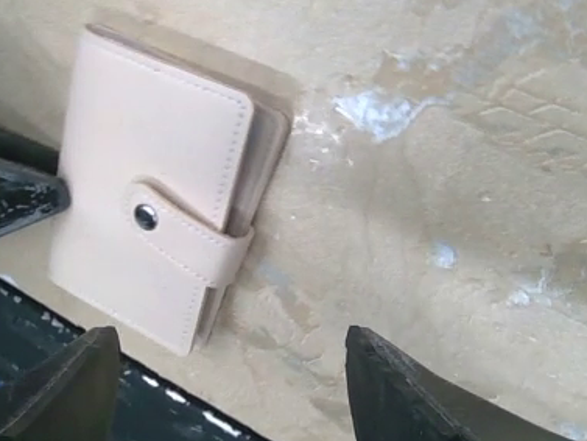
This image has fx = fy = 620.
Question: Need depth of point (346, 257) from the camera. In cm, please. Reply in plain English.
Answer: The camera sees point (346, 257) at a depth of 20.8 centimeters.

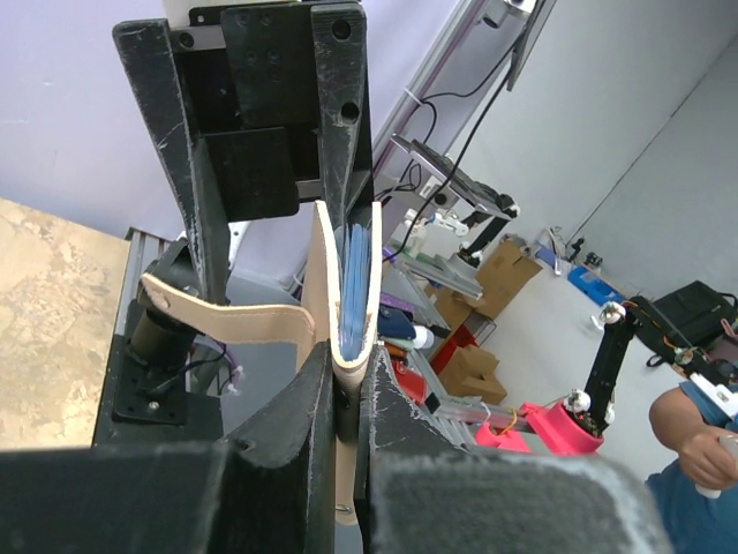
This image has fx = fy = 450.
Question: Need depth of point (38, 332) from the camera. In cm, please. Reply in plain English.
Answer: The camera sees point (38, 332) at a depth of 47.1 centimeters.

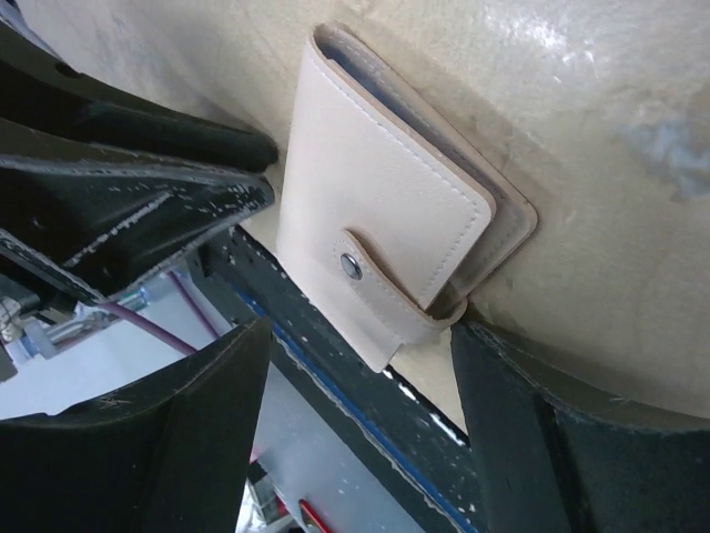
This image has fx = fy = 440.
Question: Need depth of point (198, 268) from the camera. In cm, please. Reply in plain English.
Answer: The camera sees point (198, 268) at a depth of 34.6 centimeters.

